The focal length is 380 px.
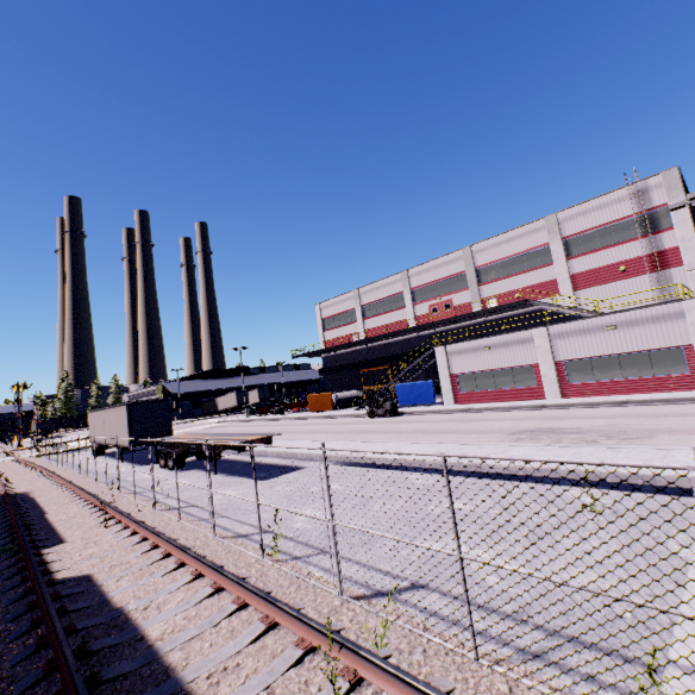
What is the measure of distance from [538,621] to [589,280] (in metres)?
33.3

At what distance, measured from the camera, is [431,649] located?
4.29 metres

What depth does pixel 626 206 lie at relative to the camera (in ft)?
97.0

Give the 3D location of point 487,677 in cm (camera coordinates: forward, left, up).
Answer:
(382, -134, -318)

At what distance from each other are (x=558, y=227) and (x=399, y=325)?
1904 centimetres

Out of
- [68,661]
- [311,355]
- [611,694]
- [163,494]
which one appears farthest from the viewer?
[311,355]

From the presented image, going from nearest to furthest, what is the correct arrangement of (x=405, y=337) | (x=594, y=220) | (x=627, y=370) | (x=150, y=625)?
(x=150, y=625) < (x=627, y=370) < (x=594, y=220) < (x=405, y=337)

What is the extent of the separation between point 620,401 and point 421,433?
10.9 meters

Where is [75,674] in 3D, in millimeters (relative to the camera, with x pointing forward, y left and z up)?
(4129, 2916, -3494)

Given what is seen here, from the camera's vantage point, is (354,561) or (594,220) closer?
(354,561)

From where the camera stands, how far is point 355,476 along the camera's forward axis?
45.6 feet

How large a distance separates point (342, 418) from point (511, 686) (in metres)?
32.2

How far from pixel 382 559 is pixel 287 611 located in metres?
2.29

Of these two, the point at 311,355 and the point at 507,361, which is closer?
the point at 507,361

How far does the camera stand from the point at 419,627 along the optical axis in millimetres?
4735

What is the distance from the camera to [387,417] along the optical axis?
30505 mm

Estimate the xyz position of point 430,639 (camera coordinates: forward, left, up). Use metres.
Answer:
(4.41, -0.92, -3.27)

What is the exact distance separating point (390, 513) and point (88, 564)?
21.8ft

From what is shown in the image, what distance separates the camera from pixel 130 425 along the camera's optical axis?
23.7 m

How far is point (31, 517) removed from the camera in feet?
40.4

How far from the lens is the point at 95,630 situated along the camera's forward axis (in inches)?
211

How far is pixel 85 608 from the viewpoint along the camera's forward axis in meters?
6.01

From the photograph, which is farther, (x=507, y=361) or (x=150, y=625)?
(x=507, y=361)
